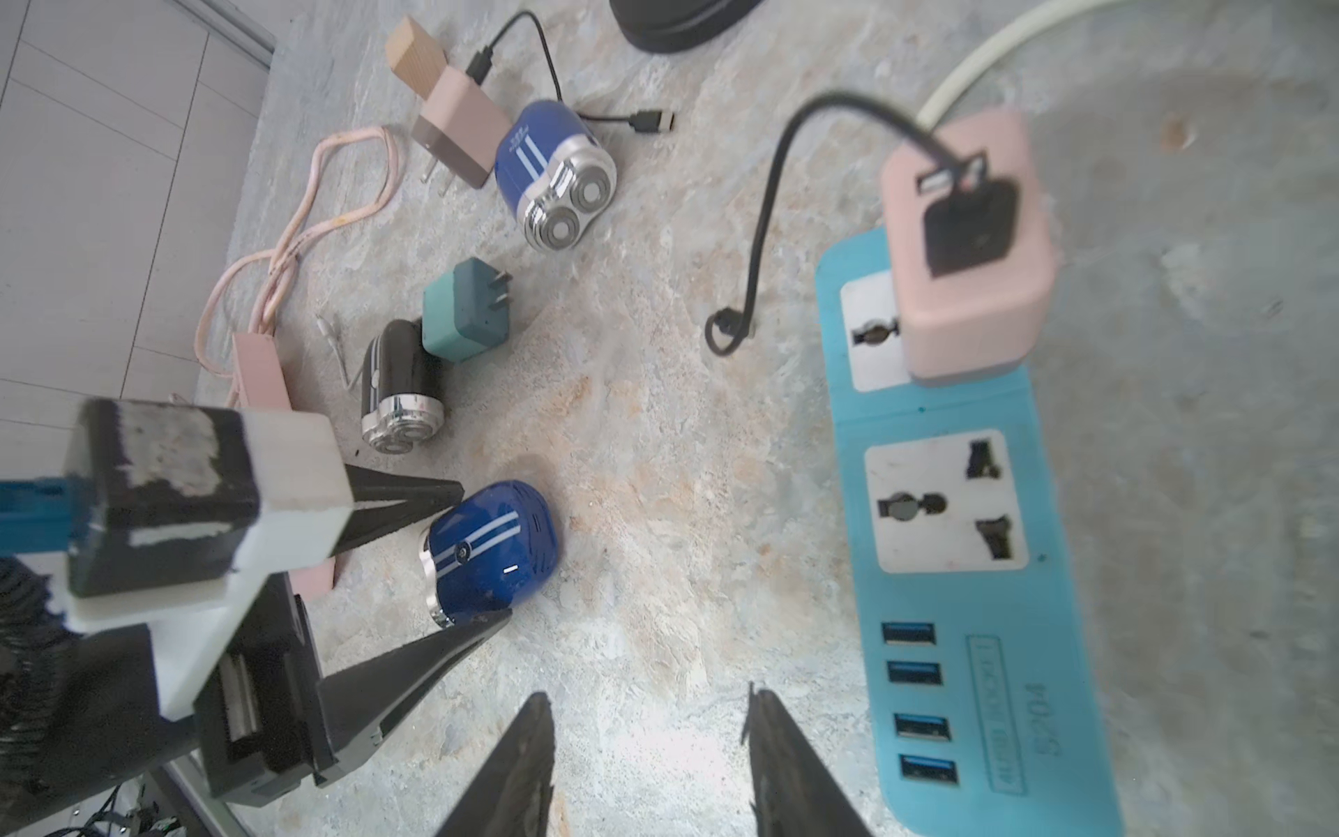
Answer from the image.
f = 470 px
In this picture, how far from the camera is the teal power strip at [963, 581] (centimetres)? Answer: 12.5 centimetres
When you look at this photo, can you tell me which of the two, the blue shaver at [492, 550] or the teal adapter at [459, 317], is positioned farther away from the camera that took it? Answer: The teal adapter
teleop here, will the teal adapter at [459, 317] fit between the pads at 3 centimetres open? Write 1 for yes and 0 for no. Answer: 0
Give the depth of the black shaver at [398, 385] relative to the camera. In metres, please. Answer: 0.269 metres
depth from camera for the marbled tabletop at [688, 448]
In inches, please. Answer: 8.0 inches
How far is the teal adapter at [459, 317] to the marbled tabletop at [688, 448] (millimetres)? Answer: 147 millimetres
